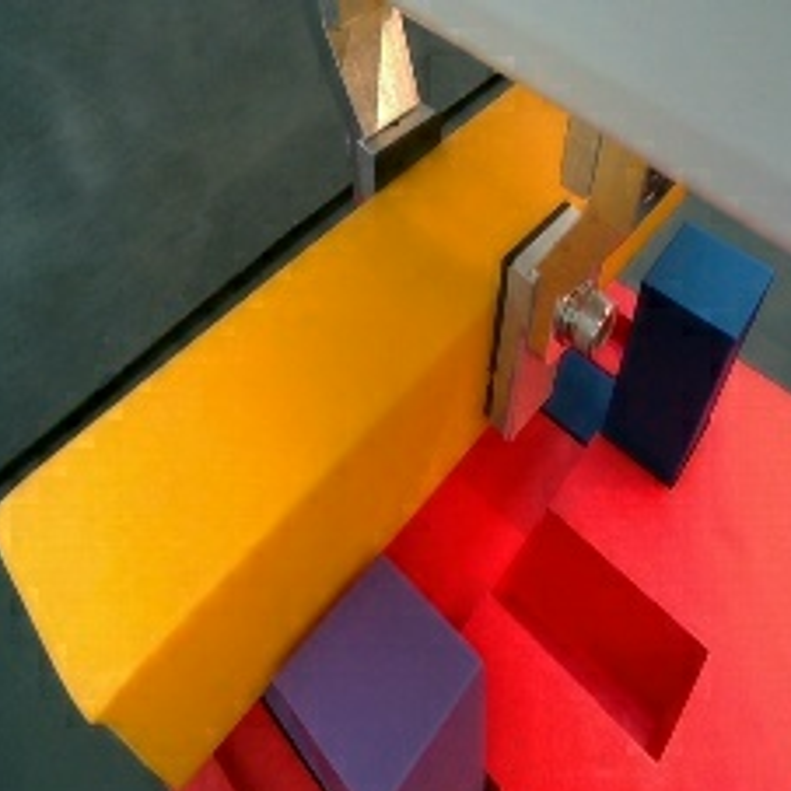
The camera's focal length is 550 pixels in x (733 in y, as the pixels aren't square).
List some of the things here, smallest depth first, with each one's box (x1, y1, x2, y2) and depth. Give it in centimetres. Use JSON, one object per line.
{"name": "blue block", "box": [606, 224, 774, 486], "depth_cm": 16.4}
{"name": "blue block", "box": [546, 350, 612, 444], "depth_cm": 23.4}

